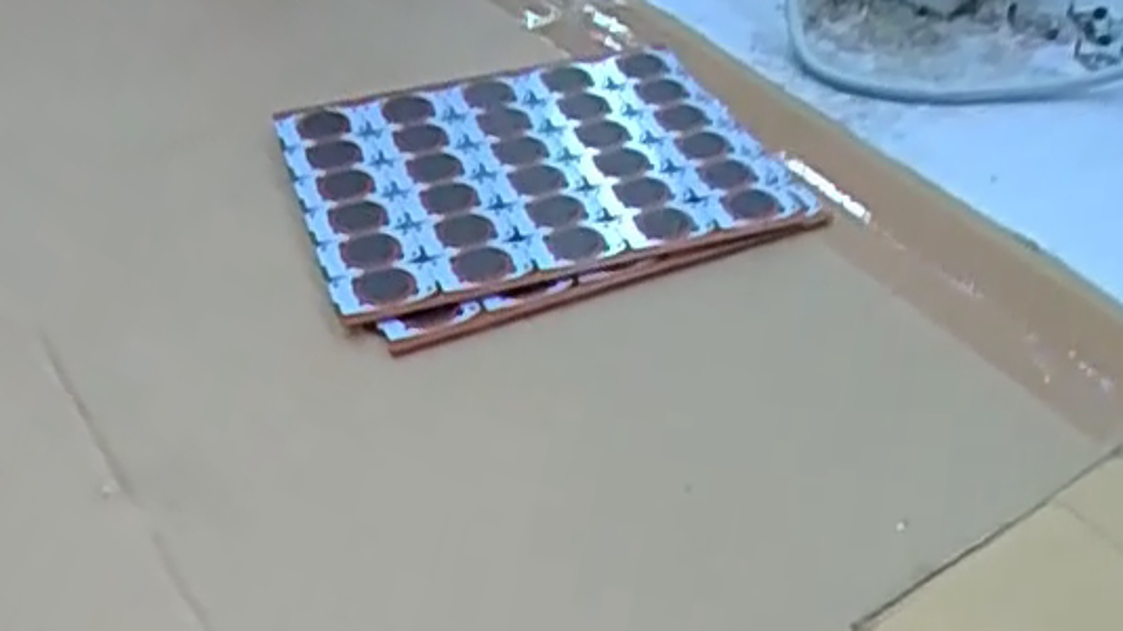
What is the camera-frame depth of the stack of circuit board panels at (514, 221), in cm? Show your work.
Opposite edges: (328, 294), (777, 157)
Physical size across the line of sight ≈ 15.5 cm
Apparent size = √((777 - 328)² + (294 - 157)²) = 469 px
Focal length ≈ 1200 px
Distance from the camera = focal length · physical size / apparent size = 1200 · 15.5 / 469 = 39.7 cm
